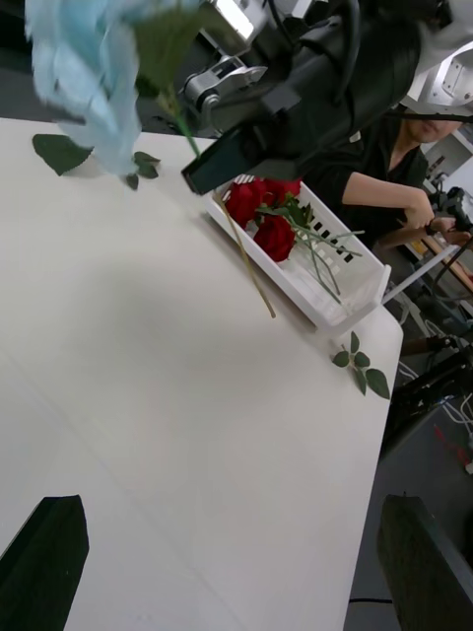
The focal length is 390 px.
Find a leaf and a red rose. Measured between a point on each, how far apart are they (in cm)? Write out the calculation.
Leaf: pixel (61, 154), depth ≈ 54.4 cm
Red rose: pixel (276, 238), depth ≈ 69.9 cm
Difference in the image plane ≈ 33.3 cm
Depth difference = 69.9 - 54.4 = 15.5 cm
Distance = √(difference in the image plane² + depth difference²) = √(33.3² + 15.5²) = 36.7 cm
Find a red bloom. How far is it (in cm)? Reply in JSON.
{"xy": [275, 191], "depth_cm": 79.9}
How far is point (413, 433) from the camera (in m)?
1.091
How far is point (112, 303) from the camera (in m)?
0.447
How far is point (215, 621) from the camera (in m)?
0.303
